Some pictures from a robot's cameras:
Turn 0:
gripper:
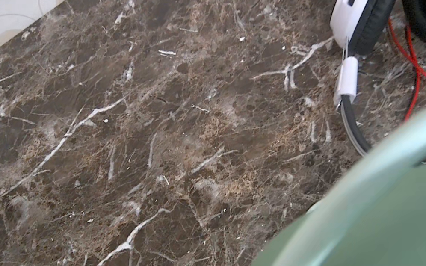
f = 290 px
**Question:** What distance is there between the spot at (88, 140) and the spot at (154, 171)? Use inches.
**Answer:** around 4.1 inches

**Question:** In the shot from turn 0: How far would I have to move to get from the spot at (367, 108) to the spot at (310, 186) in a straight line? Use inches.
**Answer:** around 4.2 inches

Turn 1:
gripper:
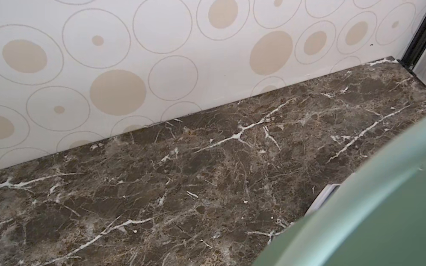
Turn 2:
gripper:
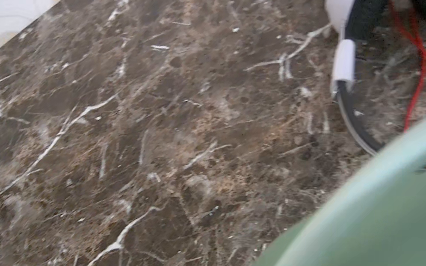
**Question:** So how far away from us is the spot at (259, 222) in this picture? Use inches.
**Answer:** around 11.3 inches

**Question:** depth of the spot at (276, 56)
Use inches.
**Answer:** around 13.5 inches

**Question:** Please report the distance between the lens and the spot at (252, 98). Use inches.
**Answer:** around 13.1 inches

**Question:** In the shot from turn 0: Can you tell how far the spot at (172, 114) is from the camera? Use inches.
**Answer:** around 14.8 inches

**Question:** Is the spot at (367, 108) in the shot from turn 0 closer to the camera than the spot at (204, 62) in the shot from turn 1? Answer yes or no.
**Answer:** yes

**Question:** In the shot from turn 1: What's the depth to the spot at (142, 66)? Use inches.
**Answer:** around 22.4 inches

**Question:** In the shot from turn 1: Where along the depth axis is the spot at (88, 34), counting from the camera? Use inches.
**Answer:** around 19.5 inches

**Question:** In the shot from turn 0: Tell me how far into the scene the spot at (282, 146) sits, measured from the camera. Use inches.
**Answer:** around 12.9 inches

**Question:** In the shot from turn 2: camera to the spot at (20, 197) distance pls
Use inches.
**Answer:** around 15.1 inches

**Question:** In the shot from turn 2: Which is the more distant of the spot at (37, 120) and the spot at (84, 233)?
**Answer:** the spot at (37, 120)

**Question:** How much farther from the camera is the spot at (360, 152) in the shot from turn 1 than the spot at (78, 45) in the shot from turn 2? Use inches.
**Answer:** 5.8 inches

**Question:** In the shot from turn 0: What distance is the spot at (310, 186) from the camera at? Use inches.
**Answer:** around 12.0 inches

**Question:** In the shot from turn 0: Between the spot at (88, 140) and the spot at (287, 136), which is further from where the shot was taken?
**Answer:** the spot at (88, 140)

